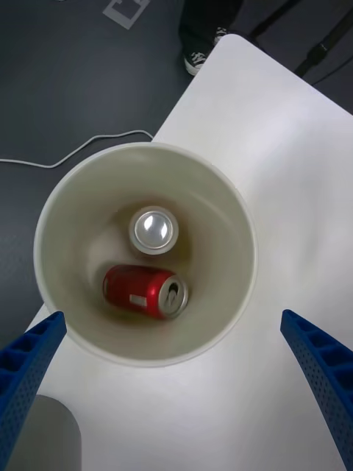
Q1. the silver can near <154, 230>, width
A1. ~6.1 cm.

